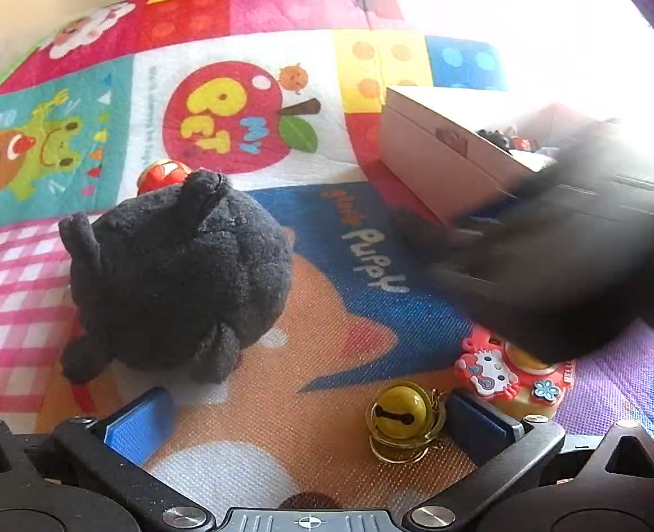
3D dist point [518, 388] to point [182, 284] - 121 mm
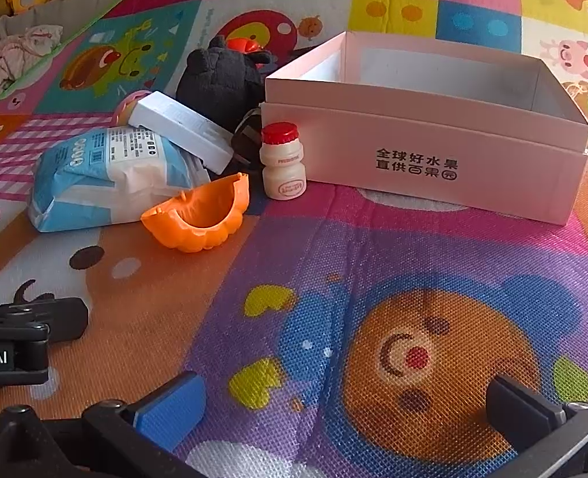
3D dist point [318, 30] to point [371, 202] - 292 mm
